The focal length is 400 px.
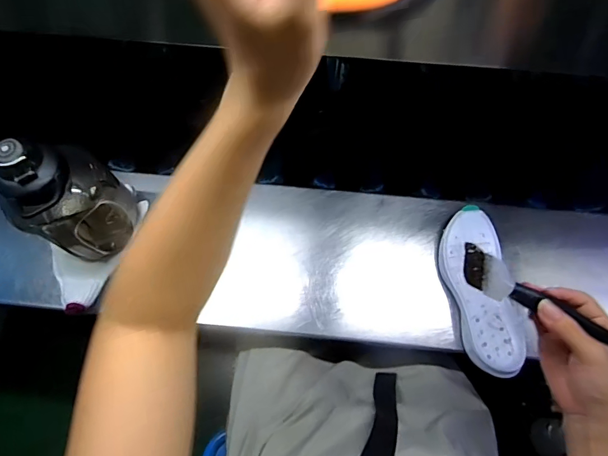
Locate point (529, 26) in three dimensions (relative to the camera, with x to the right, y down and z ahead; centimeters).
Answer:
(35.0, -31.3, 58.2)

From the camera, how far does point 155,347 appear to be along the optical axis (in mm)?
266

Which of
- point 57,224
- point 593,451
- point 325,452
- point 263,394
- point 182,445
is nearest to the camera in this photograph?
point 182,445

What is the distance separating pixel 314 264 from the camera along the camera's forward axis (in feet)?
2.09

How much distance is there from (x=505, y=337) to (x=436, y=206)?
0.725 feet

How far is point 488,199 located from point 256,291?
1.416 ft

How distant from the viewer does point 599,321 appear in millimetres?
349

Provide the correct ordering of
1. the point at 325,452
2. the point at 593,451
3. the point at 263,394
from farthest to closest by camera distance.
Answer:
the point at 263,394 > the point at 325,452 > the point at 593,451

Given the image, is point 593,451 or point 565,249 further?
point 565,249

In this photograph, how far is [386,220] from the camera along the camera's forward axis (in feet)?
2.10

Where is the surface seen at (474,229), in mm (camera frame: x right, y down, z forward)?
(267, 1, 610)

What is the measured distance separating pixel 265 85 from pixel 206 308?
445 millimetres

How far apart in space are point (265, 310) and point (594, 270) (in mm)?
510

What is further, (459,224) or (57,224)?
(459,224)

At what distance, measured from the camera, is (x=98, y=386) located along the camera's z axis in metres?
0.25

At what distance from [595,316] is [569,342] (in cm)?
4.9

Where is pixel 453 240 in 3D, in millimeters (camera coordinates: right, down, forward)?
(230, 16, 605)

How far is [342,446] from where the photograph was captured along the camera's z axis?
44.7 cm

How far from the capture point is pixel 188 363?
0.934 ft

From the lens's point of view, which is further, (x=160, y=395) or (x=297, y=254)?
(x=297, y=254)

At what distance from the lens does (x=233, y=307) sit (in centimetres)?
60.3

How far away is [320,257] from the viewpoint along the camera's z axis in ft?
2.10

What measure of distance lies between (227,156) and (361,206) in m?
0.45
